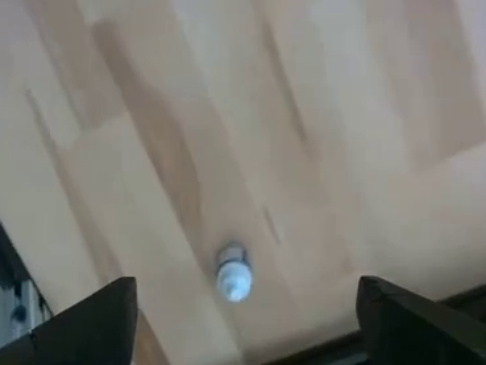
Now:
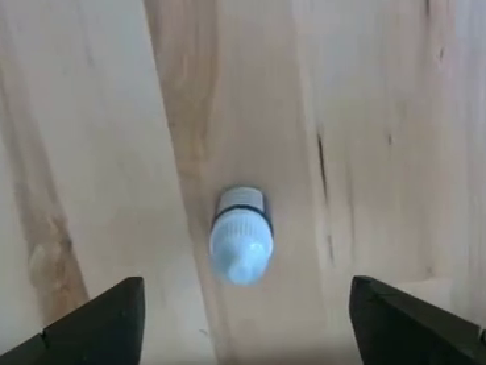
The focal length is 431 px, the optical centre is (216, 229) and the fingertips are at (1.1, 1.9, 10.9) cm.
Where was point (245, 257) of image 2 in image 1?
[238, 286]
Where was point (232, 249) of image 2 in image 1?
[230, 284]
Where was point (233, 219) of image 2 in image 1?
[227, 267]
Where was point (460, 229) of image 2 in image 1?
[356, 237]
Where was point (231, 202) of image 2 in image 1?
[224, 258]
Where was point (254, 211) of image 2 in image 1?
[238, 260]
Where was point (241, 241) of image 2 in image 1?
[234, 278]
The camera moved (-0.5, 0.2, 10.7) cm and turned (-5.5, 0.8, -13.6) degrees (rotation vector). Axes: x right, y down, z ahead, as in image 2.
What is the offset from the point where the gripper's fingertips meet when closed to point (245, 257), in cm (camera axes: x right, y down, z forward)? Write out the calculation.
Same point in image 1: (238, 286)
Lens distortion: small, but the point shifts too little to triangulate reliably
Estimated depth: about 10.8 cm
Right of the camera = (x - centre x) * depth / focal length = (245 - 216) * 10.8 / 431 = 0.7 cm
Down from the camera = (y - centre y) * depth / focal length = (257 - 229) * 10.8 / 431 = 0.7 cm
From the fingertips = (right, down, depth) - fingertips = (0.7, 0.7, 10.8) - (1.1, 1.9, 10.9) = (-0.4, -1.2, -0.1) cm
Between the fingers? maybe
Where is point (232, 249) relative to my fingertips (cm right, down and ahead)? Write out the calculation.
Same point in image 1: (230, 284)
Lens distortion: small, but the point shifts too little to triangulate reliably
Estimated depth: about 11.0 cm
Right of the camera = (x - centre x) * depth / focal length = (232 - 216) * 11.0 / 431 = 0.4 cm
Down from the camera = (y - centre y) * depth / focal length = (249 - 229) * 11.0 / 431 = 0.5 cm
From the fingertips = (right, down, depth) - fingertips = (0.4, 0.5, 11.0) - (1.1, 1.9, 10.9) = (-0.7, -1.4, 0.1) cm
Between the fingers? maybe
